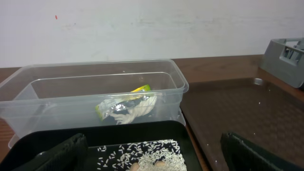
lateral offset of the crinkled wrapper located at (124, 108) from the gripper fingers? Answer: The horizontal offset in the image from the tool tip to the crinkled wrapper located at (124, 108) is 4.7 cm to the left.
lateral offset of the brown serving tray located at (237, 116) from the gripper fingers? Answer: The horizontal offset in the image from the tool tip to the brown serving tray located at (237, 116) is 18.7 cm to the right.
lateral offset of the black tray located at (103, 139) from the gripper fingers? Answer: The horizontal offset in the image from the tool tip to the black tray located at (103, 139) is 8.6 cm to the left.
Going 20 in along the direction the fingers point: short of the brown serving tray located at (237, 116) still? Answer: No.
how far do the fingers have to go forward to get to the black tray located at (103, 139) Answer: Looking down the gripper's axis, the fingertips are behind the black tray located at (103, 139) by 12.6 cm.
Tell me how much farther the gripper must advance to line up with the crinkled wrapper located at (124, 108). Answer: Projected onto the approach axis, the distance from the fingertips to the crinkled wrapper located at (124, 108) comes to 14.2 cm.
